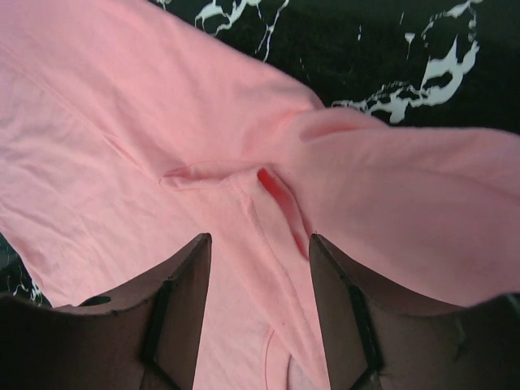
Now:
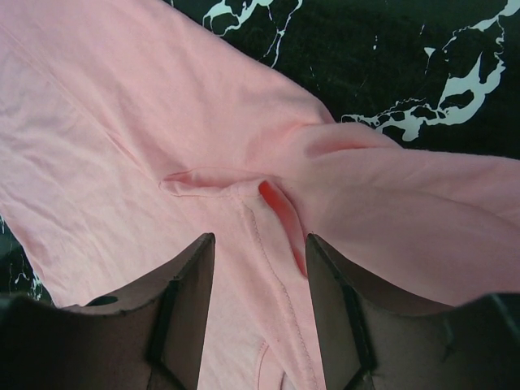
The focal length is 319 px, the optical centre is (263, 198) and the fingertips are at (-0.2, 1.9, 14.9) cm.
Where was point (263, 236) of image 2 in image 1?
[263, 222]
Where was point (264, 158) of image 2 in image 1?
[261, 147]
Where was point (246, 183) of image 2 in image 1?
[244, 172]
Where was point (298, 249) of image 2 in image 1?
[298, 231]
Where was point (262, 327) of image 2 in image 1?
[266, 313]
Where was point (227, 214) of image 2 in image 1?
[228, 204]
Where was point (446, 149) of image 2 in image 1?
[430, 125]
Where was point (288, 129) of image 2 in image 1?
[282, 117]
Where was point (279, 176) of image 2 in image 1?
[276, 163]
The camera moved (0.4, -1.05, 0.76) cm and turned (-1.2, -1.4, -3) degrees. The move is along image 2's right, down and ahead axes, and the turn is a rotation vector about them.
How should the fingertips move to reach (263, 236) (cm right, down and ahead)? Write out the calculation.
Same point in image 1: (263, 222)
Lens distortion: small
With the camera's turn undone = (263, 222) rotated by (1.2, 1.4, 3) degrees = (270, 215)
Parallax in y = 215 - 236 = -21 px
Pixels from centre = 215 - 198 = 17 px
Depth = (focal length · move down - pixels from centre · move ahead) / parallax = (319 · (-1.05) - 17 · 0.76) / (-21) = (-334.95 - 12.92) / (-21) = -347.87 / (-21) = 16.6 cm
Right of the camera = (x - centre x) · depth / focal length = (263 - 263) · 16.6 / 319 = 0.0 cm
Down from the camera = (y - centre y) · depth / focal length = (236 - 198) · 16.6 / 319 = 2.0 cm
From the fingertips = (right, down, depth) - fingertips = (0.0, 2.0, 16.6) - (-0.2, 1.9, 14.9) = (0.2, 0.1, 1.7) cm
Between the fingers? maybe
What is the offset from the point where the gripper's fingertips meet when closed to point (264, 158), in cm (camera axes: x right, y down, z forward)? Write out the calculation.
Same point in image 1: (261, 147)
Lens distortion: small
With the camera's turn undone = (261, 147) rotated by (1.2, 1.4, 3) degrees = (272, 140)
Parallax in y = 140 - 158 = -18 px
Pixels from centre = 140 - 198 = -58 px
Depth = (focal length · move down - pixels from centre · move ahead) / parallax = (319 · (-1.05) - (-58) · 0.76) / (-18) = (-334.95 - (-44.08)) / (-18) = -290.87 / (-18) = 16.2 cm
Right of the camera = (x - centre x) · depth / focal length = (264 - 263) · 16.2 / 319 = 0.1 cm
Down from the camera = (y - centre y) · depth / focal length = (158 - 198) · 16.2 / 319 = -2.0 cm
From the fingertips = (right, down, depth) - fingertips = (0.1, -2.0, 16.2) - (-0.2, 1.9, 14.9) = (0.3, -3.9, 1.3) cm
Between the fingers? no
